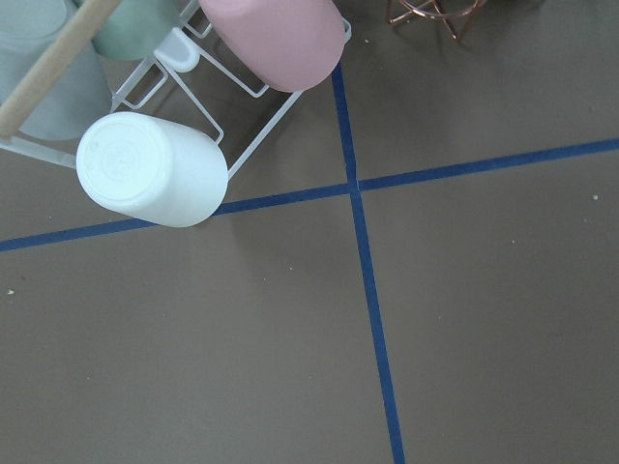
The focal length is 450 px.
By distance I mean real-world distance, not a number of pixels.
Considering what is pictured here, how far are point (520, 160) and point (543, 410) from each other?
21.3 centimetres

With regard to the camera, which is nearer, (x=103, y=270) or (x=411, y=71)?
(x=411, y=71)

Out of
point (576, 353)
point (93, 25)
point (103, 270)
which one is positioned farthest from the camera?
point (103, 270)

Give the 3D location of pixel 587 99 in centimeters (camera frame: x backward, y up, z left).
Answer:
(-37.7, 11.4, -23.3)

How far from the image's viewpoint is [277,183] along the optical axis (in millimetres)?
407

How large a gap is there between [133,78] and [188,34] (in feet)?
0.213

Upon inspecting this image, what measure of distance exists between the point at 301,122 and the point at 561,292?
0.268 m

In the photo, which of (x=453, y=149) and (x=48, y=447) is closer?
(x=453, y=149)

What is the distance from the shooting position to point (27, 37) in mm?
269

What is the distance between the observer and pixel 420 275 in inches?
15.48

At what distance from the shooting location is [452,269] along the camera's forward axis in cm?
39.0

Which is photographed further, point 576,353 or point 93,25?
point 576,353

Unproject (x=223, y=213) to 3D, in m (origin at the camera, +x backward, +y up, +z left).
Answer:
(-0.413, 0.020, 0.079)

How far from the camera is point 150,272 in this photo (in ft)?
1.380

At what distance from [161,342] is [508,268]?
0.319 metres

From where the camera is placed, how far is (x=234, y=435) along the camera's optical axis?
41.2 centimetres

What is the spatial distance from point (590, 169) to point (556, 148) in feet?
0.108

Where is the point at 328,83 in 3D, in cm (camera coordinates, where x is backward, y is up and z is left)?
(-40.2, 13.5, -1.6)

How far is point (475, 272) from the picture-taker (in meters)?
0.388

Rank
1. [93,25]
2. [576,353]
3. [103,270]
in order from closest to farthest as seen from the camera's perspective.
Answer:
[93,25] → [576,353] → [103,270]

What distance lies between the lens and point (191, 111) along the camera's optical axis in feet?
1.360

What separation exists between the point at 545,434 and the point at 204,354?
12.04 inches

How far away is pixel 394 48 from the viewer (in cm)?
39.5
